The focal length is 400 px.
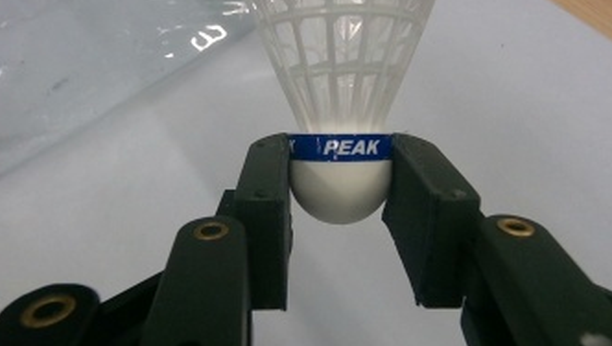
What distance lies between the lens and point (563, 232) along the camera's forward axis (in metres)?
0.200

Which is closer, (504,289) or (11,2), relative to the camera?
(504,289)

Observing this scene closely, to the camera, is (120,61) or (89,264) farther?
(120,61)

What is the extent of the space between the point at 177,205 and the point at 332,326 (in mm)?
103

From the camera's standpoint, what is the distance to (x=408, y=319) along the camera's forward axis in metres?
0.188

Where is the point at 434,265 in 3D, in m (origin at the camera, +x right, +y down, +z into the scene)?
(0.026, 0.019, 0.079)

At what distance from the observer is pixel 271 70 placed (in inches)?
9.83

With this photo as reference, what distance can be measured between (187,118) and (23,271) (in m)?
0.118

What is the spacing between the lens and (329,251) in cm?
20.3

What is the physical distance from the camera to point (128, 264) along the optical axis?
0.207 meters

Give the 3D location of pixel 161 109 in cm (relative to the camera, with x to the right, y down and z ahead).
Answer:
(-8.7, -3.8, 24.3)

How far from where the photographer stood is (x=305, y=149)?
0.098 meters

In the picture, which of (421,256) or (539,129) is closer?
(421,256)

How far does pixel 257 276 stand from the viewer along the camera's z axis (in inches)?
3.13

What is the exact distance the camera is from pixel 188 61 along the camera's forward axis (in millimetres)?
256

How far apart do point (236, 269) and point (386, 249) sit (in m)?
0.150

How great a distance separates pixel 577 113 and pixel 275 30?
0.210 m

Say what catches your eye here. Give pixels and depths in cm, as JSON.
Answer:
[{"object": "white plastic shuttlecock", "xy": [340, 94], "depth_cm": 9.5}]
